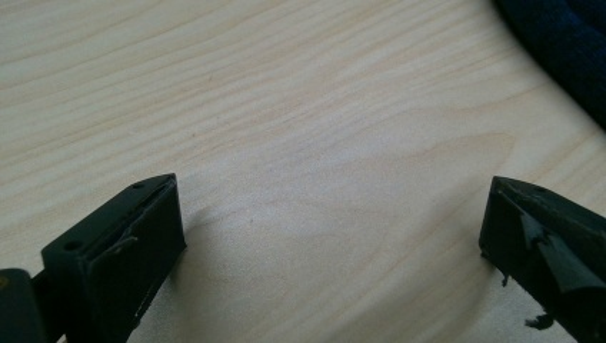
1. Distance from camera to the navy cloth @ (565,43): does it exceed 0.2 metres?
no
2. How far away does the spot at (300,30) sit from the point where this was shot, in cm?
14.1 centimetres
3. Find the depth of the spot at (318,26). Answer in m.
0.143 metres
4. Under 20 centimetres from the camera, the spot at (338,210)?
yes
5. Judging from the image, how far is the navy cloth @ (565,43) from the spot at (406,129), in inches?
3.0 inches
